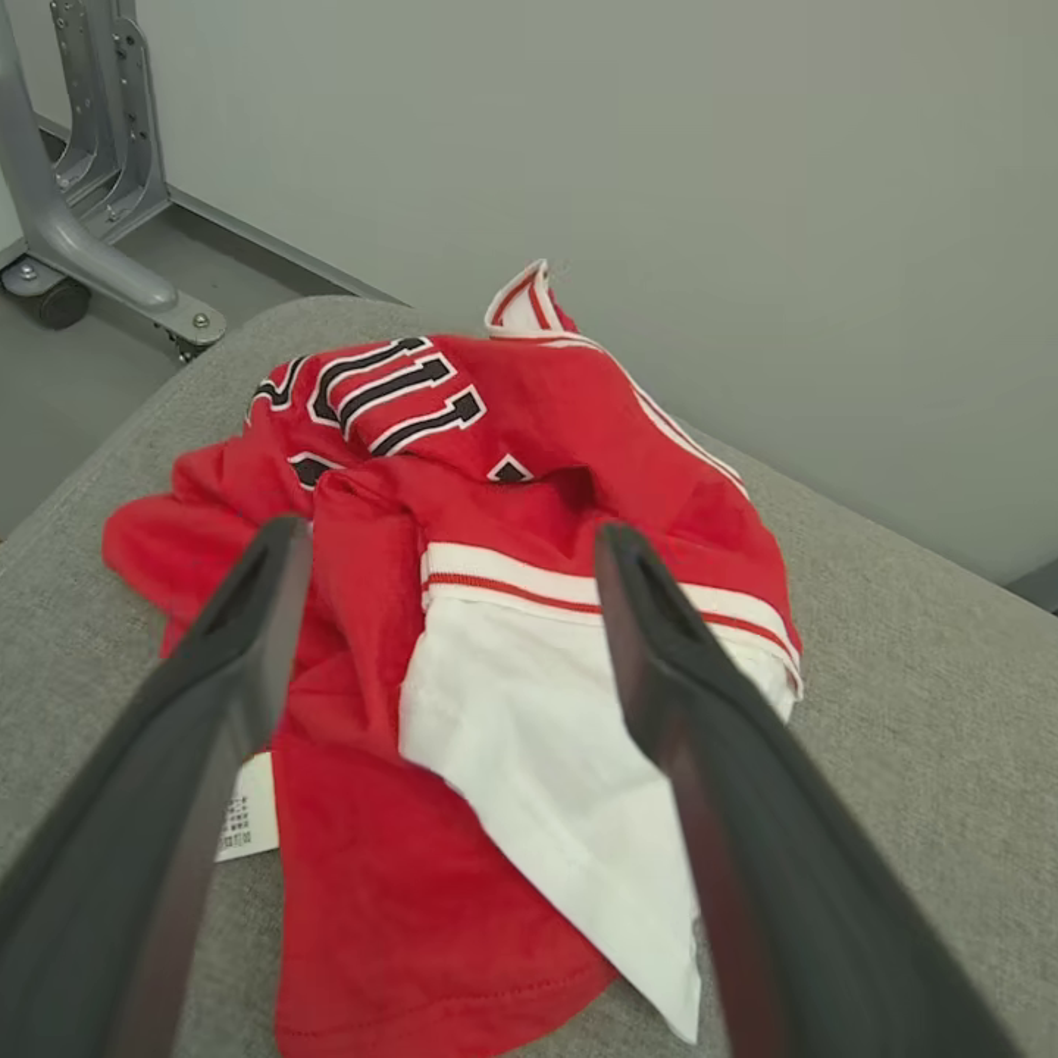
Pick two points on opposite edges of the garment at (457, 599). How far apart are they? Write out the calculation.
Real size ≈ 20.5 cm
Edge pixels: (367, 346), (597, 991)
Size in the image = sqrt((597 - 367)^2 + (991 - 346)^2) = 685 px
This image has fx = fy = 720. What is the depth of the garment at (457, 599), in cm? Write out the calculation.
Depth = focal length * real size / size in the image = 720 * 20.5 / 685 = 21.5 cm
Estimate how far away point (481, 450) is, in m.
0.23
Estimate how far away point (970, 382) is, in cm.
47.6
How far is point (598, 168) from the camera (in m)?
0.45
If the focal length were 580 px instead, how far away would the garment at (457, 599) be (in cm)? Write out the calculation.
Depth = focal length * real size / size in the image = 580 * 20.5 / 685 = 17.4 cm
